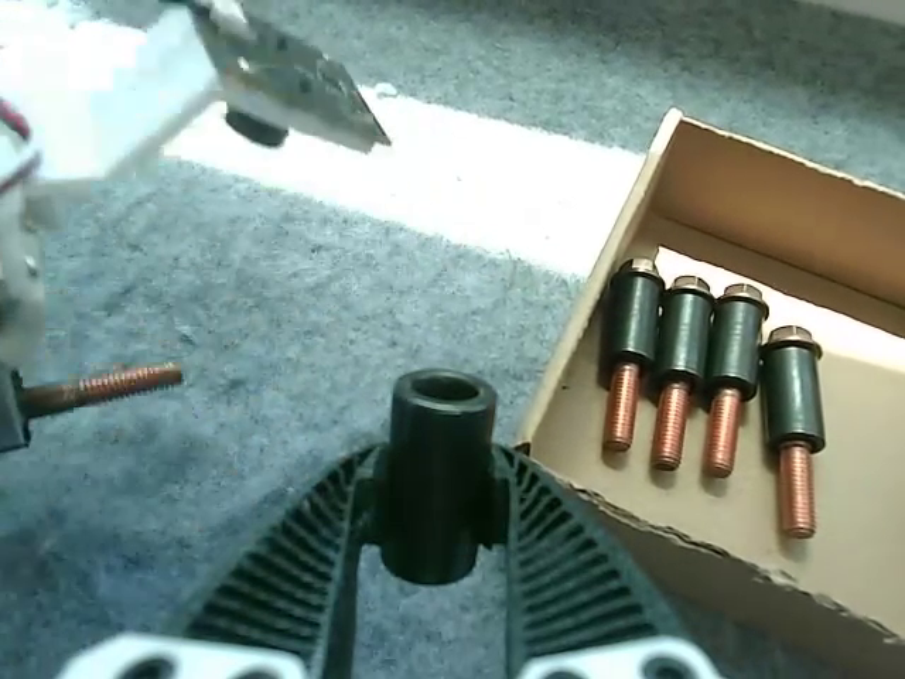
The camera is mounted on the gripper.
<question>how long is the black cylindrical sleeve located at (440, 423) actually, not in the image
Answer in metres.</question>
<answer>0.04m.</answer>
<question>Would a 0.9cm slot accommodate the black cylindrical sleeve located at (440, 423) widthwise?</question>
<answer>Nope.</answer>
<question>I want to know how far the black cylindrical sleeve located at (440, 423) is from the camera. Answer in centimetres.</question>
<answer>11cm.</answer>
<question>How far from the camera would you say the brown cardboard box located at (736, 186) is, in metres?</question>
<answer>0.25m.</answer>
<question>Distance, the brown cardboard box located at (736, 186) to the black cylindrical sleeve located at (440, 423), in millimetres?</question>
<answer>193mm.</answer>
